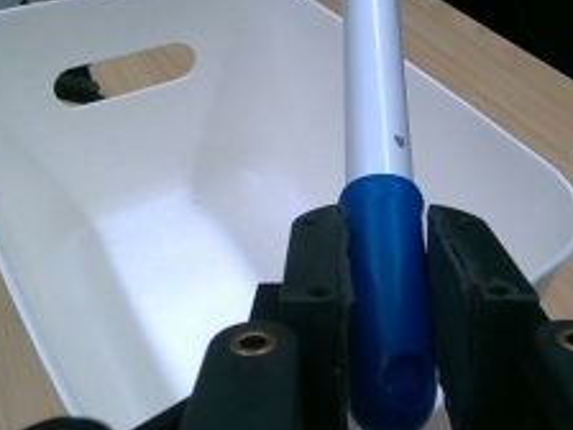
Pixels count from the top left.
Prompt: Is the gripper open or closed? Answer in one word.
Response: Closed

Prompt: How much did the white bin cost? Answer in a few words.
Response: Can't tell from the photo.

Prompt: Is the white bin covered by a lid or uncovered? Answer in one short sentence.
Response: The white bin is uncovered, with its top open.

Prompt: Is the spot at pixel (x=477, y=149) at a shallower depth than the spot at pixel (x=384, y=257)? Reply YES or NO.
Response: NO

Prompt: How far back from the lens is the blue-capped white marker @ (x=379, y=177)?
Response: 12.5 centimeters

